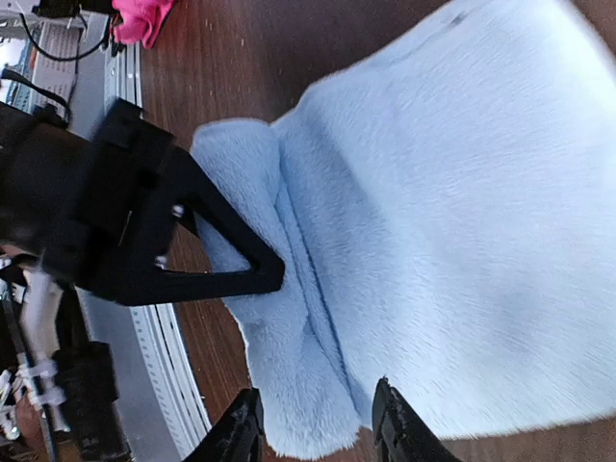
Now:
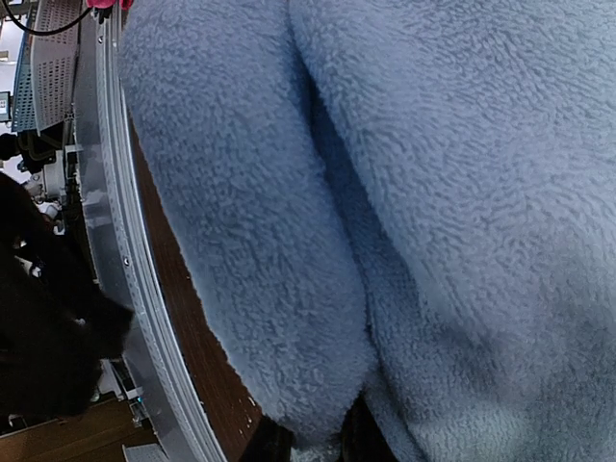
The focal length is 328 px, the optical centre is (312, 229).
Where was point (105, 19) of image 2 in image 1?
[118, 53]
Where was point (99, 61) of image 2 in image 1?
[110, 90]
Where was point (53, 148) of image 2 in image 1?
hidden
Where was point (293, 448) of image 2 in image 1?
on the gripper
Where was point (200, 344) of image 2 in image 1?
[211, 332]
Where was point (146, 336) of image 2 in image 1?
[144, 344]
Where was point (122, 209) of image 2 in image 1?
hidden
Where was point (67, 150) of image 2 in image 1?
hidden
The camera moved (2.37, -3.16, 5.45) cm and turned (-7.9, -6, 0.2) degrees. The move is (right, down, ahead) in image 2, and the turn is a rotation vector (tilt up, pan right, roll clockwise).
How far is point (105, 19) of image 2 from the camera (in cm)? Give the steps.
In image 1: (118, 53)
Lens distortion: too large to triangulate
Depth by eye ≈ 29.2 cm
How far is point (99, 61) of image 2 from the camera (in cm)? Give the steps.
In image 1: (110, 90)
Lens distortion: too large to triangulate
Depth by eye ≈ 31.8 cm
